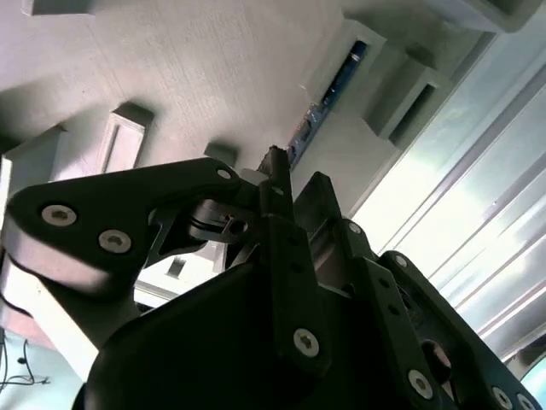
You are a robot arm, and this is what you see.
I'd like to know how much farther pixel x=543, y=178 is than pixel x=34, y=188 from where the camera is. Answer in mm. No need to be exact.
122 millimeters.

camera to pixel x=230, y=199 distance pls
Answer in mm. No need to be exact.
116 millimeters.

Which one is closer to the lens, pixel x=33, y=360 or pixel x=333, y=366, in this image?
Pixel x=333, y=366.

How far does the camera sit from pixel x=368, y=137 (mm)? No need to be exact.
178 millimeters.

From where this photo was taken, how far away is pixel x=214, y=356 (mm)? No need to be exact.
63 millimeters.

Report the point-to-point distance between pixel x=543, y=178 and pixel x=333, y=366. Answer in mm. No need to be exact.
198 millimeters.

